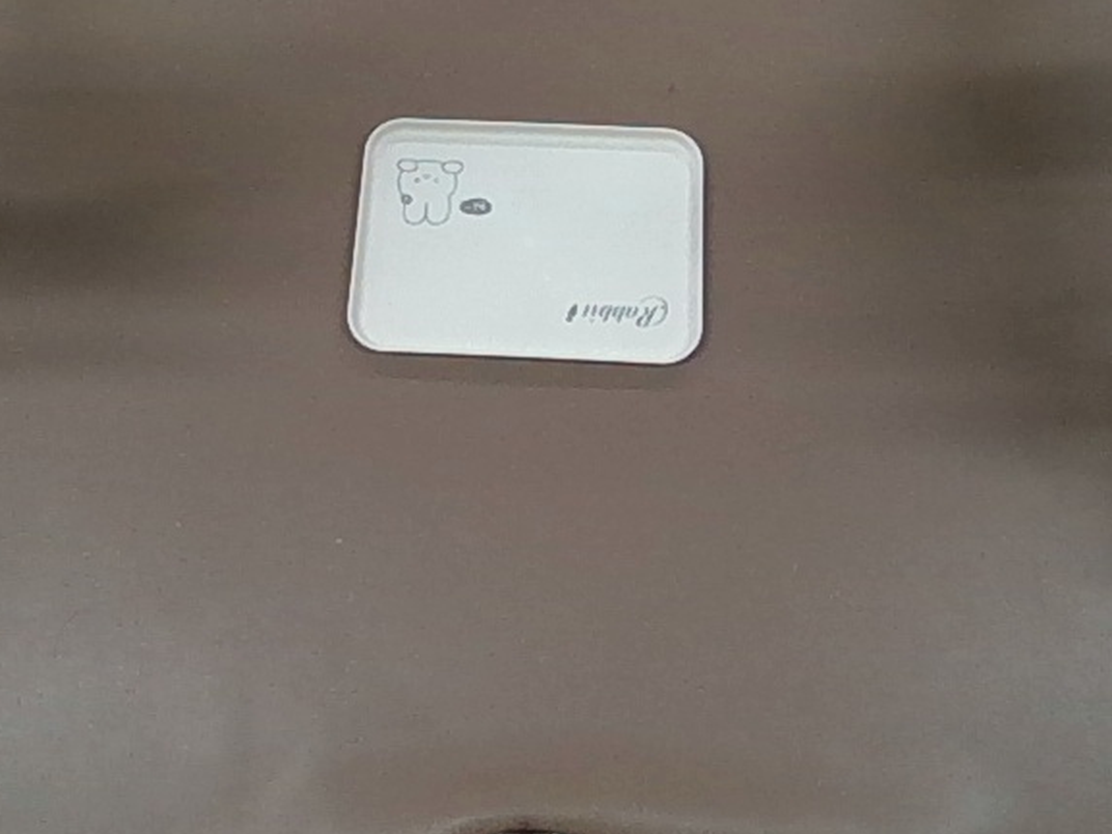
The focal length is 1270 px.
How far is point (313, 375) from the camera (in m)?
1.09
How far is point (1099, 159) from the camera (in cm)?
114.5
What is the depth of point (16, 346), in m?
1.11
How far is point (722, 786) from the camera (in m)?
0.97
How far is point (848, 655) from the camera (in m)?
1.00
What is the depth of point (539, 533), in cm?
104.2
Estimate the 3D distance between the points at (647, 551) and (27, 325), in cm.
57.2
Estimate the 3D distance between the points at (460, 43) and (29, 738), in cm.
69.6
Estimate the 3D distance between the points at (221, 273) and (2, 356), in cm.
19.8
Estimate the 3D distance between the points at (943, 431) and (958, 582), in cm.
12.3
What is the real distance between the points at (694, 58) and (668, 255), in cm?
20.2
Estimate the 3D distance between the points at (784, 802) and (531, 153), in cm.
57.3
